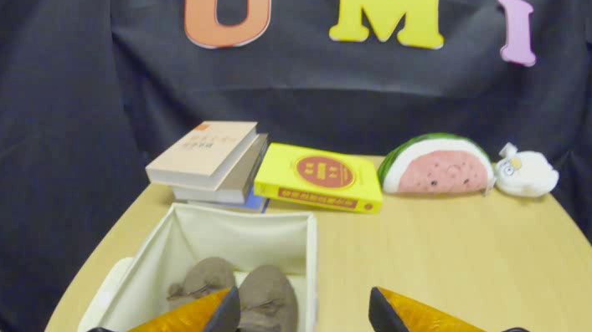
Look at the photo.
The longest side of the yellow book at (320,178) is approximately 25.7 centimeters.
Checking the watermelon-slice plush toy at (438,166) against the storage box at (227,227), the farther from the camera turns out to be the watermelon-slice plush toy.
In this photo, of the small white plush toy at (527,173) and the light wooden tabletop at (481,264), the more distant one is the small white plush toy.
